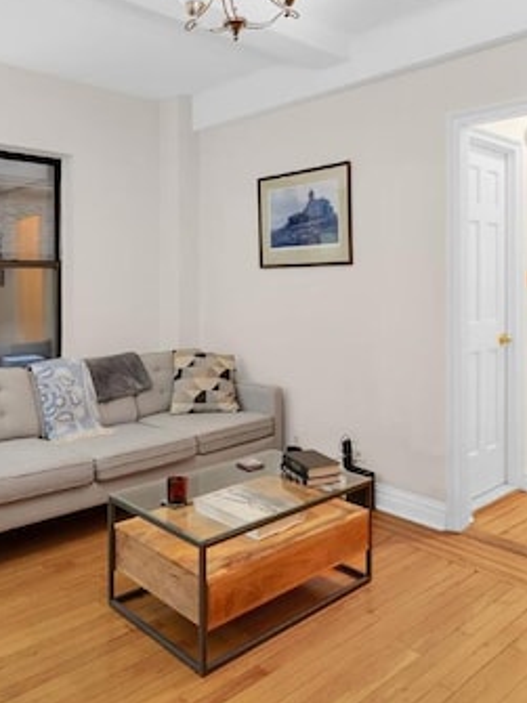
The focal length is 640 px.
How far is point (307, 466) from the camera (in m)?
2.775
